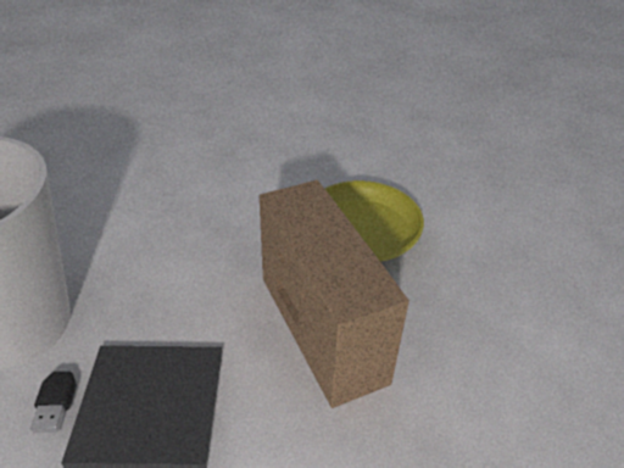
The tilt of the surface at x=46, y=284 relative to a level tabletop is 82 deg.
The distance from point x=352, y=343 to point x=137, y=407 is 111 millimeters.
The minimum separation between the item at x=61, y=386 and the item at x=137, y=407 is 5 millimeters.
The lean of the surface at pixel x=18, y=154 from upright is 9 deg.
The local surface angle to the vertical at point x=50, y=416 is 90 deg.
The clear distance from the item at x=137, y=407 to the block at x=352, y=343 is 39 millimeters.
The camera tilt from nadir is 48 deg.
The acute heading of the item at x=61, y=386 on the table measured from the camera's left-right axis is 87 deg.
